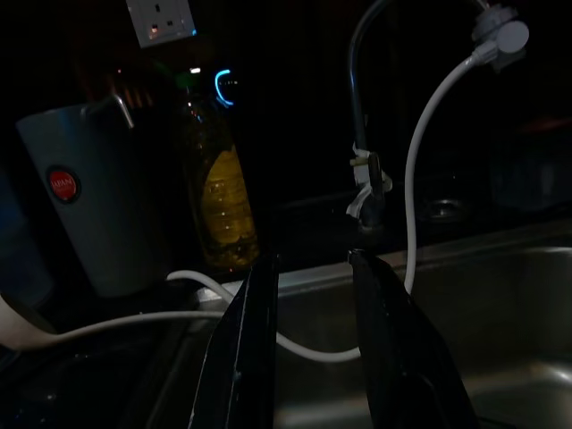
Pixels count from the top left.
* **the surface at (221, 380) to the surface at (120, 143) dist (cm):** 42.3
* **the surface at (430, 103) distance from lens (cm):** 37.3
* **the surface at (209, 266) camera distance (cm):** 50.4
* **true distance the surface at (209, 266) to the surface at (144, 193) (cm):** 13.4
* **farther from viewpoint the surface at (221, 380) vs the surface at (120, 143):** surface at (120, 143)
